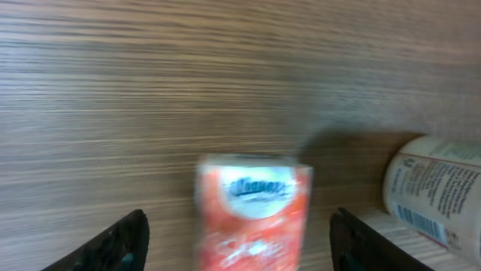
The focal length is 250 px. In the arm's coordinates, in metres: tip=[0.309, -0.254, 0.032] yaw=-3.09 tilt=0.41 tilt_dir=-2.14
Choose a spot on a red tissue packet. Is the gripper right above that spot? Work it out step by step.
Red tissue packet: pixel (252, 211)
Going straight down, the gripper lands at: (229, 205)
Error right in the image ≈ 0.010 m
Error up in the image ≈ -0.003 m
Image right, in the arm's axes = (cos(yaw), sin(yaw)) = (cos(-3.09), sin(-3.09)) = (-0.999, -0.052)
Image up, in the arm's axes = (-sin(yaw), cos(yaw)) = (0.052, -0.999)
Move = error right × image right + error up × image up = 0.010 × (-0.999, -0.052) + (-0.003) × (0.052, -0.999) = (-0.010, 0.002) m
Goal = tip + move = (0.309, -0.254) + (-0.010, 0.002) = (0.299, -0.252) m
Distance to move = √((-0.010)² + 0.002²) = 0.010 m
Lined up (within 0.02 m)? 0.010 < 0.02, so yes
